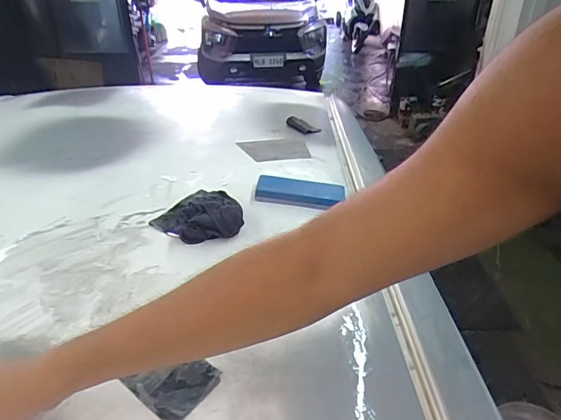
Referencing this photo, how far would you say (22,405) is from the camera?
0.342 m

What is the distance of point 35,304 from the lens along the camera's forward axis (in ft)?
1.661

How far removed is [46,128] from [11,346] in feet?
1.931

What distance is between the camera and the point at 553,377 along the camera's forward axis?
1930mm

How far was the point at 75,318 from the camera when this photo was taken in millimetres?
496

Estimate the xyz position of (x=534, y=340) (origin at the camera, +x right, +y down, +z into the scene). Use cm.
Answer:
(118.5, 61.1, 203.2)

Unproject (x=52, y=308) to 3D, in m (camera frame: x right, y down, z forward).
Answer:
(-0.263, 0.113, 0.503)

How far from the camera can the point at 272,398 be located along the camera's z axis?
1.426ft

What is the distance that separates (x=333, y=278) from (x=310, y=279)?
0.019m

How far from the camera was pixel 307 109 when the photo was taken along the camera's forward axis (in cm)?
118.1

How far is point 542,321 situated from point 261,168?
1.903 metres

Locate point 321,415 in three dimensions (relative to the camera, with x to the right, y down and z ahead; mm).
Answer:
(40, 201, 425)

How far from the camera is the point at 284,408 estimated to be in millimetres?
429

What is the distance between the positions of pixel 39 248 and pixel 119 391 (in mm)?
255

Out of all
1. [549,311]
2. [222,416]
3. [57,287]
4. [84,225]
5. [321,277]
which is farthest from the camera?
[549,311]

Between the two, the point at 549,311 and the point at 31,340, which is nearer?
the point at 31,340

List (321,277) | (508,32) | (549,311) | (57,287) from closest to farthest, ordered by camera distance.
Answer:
(321,277), (57,287), (549,311), (508,32)

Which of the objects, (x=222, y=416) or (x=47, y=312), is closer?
(x=222, y=416)

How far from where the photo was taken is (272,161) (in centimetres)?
81.6

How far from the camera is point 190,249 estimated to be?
58.4 cm

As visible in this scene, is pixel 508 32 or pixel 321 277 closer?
pixel 321 277

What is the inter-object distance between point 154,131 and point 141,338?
64.4 cm

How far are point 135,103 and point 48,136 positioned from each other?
33.4 centimetres
